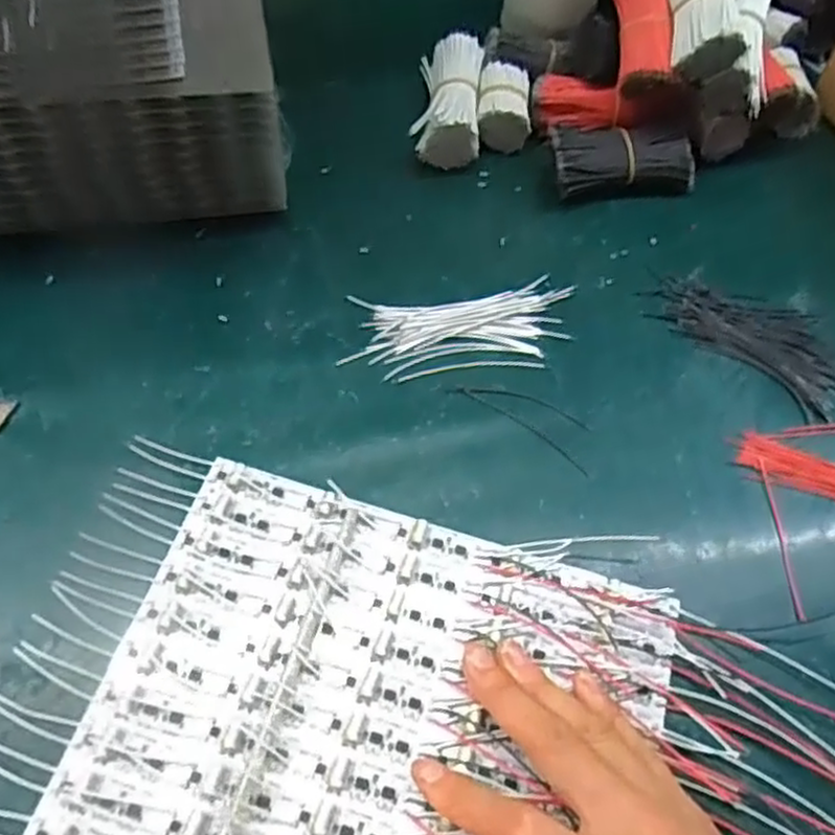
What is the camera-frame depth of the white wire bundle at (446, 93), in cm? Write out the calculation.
Edge pixels: (451, 33), (444, 170)
Actual size parallel to the image plane ≈ 8.9 cm
Size in pixels = sqrt((451 - 444)^2 + (170 - 33)^2) = 137 px
Focal length ≈ 760 px
Depth = focal length * actual size / size in pixels = 760 * 8.9 / 137 = 49.4 cm
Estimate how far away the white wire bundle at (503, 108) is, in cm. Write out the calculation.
Edge pixels: (500, 61), (503, 153)
Actual size parallel to the image plane ≈ 6.0 cm
Size in pixels = sqrt((503 - 500)^2 + (153 - 61)^2) = 92 px
Depth = focal length * actual size / size in pixels = 760 * 6.0 / 92 = 49.6 cm
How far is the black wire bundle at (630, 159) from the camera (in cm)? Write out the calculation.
Edge pixels: (554, 164), (695, 163)
Actual size parallel to the image plane ≈ 8.8 cm
Size in pixels = sqrt((695 - 554)^2 + (164 - 163)^2) = 141 px
Depth = focal length * actual size / size in pixels = 760 * 8.8 / 141 = 47.4 cm
